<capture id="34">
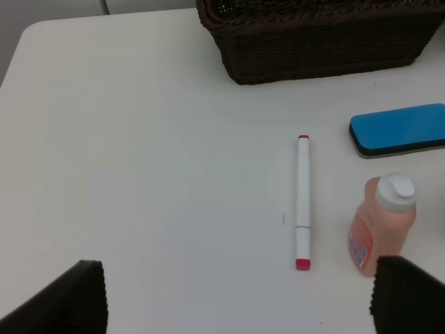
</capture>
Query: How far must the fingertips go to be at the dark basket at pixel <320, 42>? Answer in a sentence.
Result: The gap is 40.2 cm.
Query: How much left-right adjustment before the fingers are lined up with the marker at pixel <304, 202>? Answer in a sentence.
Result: It's 7.4 cm right.
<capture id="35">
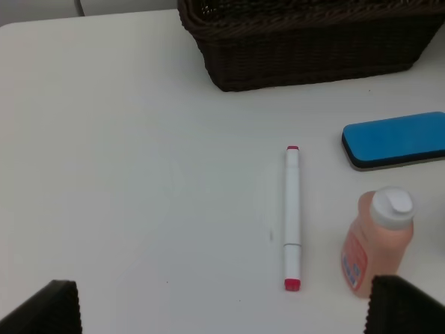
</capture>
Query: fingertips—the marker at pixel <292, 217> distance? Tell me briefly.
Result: 29.3 cm, roughly.
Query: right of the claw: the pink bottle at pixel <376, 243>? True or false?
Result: True.
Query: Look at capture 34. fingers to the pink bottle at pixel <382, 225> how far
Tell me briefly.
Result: 21.4 cm from the fingertips.
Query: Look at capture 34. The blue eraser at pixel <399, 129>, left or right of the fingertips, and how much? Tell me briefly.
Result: Something like 18.5 cm right.
